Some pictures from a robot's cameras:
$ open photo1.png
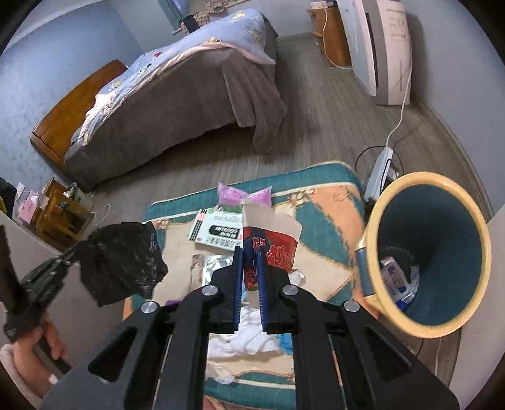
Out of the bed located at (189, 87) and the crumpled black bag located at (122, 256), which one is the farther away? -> The bed
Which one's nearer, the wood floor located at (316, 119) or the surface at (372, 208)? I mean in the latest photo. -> The surface at (372, 208)
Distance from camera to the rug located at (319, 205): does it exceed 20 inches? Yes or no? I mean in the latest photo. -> No
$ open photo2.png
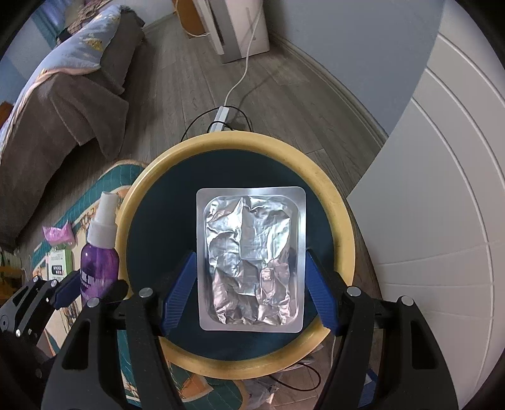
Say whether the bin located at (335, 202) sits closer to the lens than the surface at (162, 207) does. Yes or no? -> Yes
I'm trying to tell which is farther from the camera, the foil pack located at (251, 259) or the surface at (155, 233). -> The surface at (155, 233)
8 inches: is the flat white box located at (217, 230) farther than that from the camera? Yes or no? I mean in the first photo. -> Yes
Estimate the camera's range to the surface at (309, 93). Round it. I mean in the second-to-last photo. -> Roughly 38 inches
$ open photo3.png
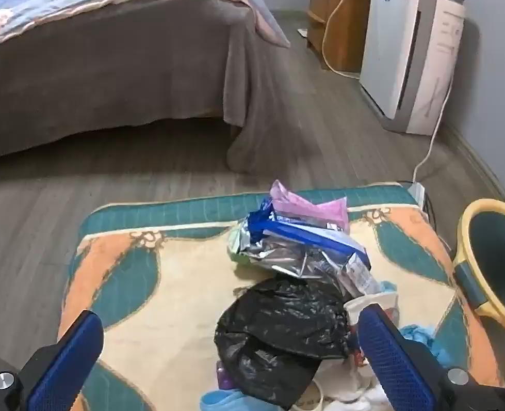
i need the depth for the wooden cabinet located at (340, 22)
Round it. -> Roughly 55 inches
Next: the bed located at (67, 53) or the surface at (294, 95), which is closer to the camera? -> The bed located at (67, 53)
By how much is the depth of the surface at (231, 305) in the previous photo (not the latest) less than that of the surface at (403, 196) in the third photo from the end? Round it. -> 6 inches
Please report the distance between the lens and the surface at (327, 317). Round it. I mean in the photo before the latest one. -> Roughly 3 inches
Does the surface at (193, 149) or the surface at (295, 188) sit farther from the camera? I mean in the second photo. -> The surface at (193, 149)
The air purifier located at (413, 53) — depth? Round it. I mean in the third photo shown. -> Roughly 36 inches
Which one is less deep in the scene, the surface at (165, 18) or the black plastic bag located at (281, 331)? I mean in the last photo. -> The black plastic bag located at (281, 331)
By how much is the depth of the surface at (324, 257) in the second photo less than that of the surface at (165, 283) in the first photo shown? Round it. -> 7 inches
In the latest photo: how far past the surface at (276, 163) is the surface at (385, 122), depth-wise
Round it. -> Roughly 8 inches
